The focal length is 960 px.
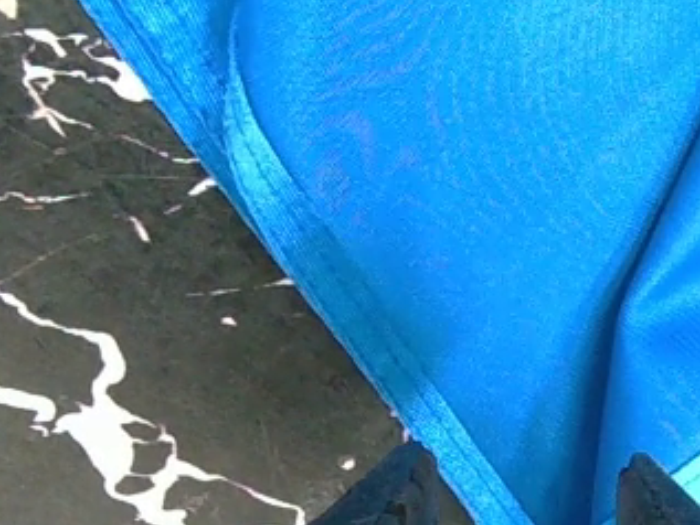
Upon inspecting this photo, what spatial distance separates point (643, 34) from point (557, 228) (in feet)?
0.122

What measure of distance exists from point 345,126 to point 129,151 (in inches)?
1.31

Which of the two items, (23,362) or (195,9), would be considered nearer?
(195,9)

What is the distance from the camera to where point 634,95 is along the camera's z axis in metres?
0.166

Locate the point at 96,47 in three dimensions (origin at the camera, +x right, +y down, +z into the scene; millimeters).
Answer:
(-36, -31, 151)

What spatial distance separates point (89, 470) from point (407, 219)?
2.87 inches

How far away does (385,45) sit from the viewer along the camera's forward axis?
15.5 centimetres

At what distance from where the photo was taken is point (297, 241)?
0.511 ft

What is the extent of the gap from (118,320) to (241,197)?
0.033 m

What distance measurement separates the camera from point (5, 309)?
0.541ft

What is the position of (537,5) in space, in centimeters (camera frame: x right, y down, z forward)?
(3.1, -4.2, 15.7)

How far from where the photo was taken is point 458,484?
18.7 centimetres

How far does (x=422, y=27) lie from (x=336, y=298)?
46 mm

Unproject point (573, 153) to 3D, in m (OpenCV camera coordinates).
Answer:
(0.040, -0.020, 0.168)

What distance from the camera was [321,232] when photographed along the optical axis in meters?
0.158

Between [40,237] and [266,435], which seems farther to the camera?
[266,435]

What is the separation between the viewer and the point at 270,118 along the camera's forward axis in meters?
0.153

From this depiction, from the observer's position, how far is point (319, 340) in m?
0.178

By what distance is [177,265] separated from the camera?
16.7cm
